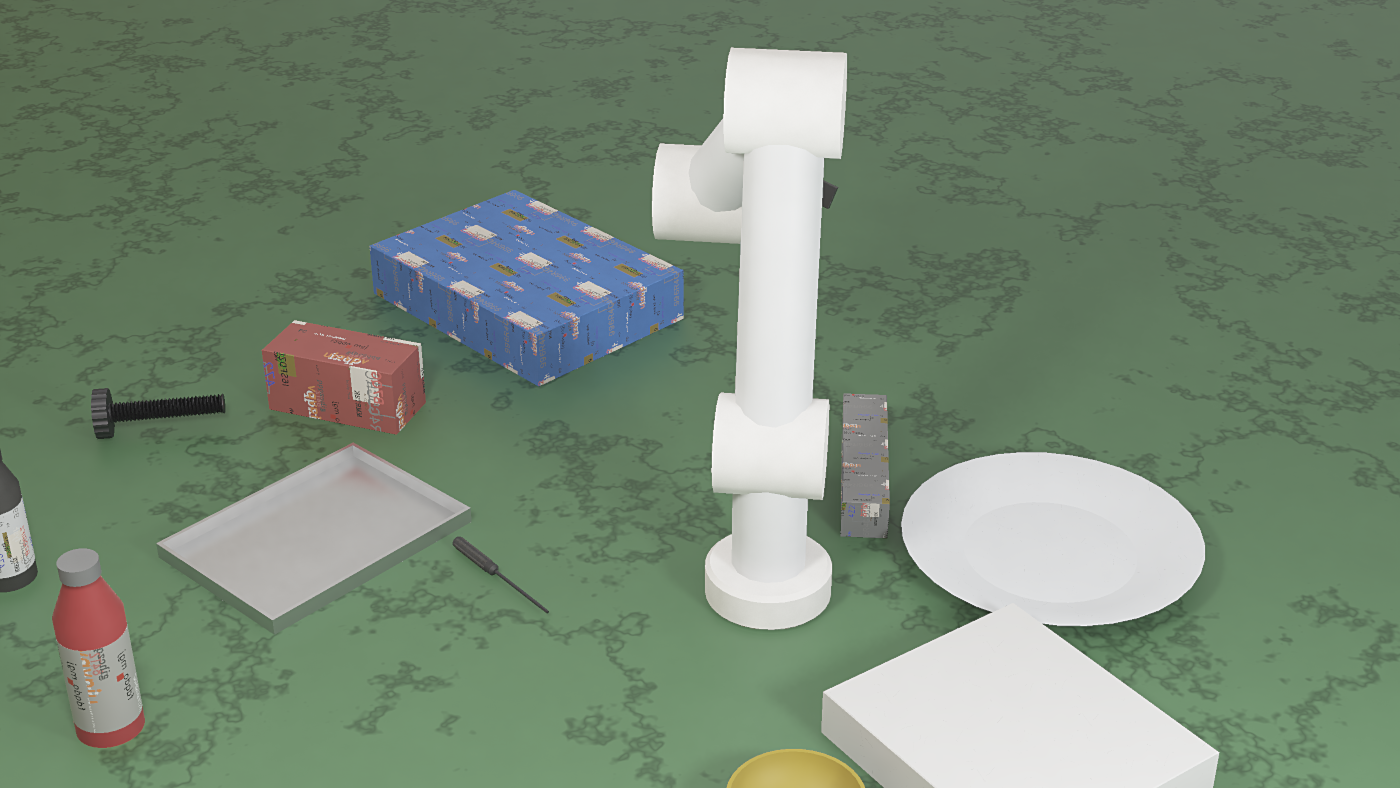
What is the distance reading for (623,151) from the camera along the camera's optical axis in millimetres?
2458

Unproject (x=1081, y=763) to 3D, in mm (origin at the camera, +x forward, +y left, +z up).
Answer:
(1428, -277, -269)

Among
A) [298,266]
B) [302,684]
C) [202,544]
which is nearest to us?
[302,684]

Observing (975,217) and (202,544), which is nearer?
(202,544)

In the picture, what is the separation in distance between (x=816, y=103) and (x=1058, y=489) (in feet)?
1.659

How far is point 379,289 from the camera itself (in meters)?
2.121

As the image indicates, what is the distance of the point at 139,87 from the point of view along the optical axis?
2.635m

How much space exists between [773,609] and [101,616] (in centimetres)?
52.8

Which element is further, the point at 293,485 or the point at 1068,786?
the point at 293,485

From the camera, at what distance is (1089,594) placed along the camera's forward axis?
1665mm

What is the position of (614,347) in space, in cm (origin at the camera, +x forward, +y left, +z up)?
(202.4, 8.8, 4.8)

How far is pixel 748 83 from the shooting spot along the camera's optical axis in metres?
1.475

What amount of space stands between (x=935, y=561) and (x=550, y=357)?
0.481m

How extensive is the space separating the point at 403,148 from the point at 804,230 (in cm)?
106.8

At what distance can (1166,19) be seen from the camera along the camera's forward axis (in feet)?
9.390

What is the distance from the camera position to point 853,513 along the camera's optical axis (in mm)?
1730

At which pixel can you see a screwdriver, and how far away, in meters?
[487,565], 1.690 meters

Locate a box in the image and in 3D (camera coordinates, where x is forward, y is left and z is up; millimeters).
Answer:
[344,376], at (1873, 339, 17)

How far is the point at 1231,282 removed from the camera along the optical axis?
85.01 inches
